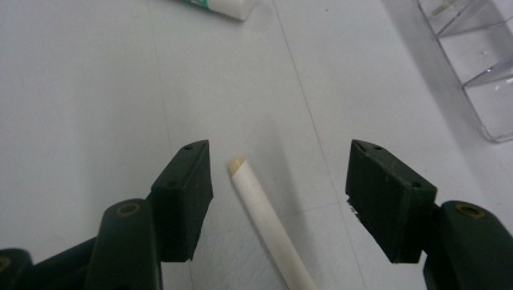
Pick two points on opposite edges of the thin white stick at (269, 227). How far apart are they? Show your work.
Real span ≈ 1.3 cm
Edges: (259, 233), (279, 222)
Span in the image = √((279 - 259)² + (233 - 222)²) = 23 px
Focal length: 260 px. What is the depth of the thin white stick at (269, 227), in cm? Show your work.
Depth = focal length × real span / span in the image = 260 × 1.3 / 23 = 14.7 cm
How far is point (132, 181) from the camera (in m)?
0.159
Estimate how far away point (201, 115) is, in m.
0.171
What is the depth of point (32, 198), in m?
0.156
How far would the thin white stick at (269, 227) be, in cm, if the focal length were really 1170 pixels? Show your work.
Depth = focal length × real span / span in the image = 1170 × 1.3 / 23 = 66.1 cm
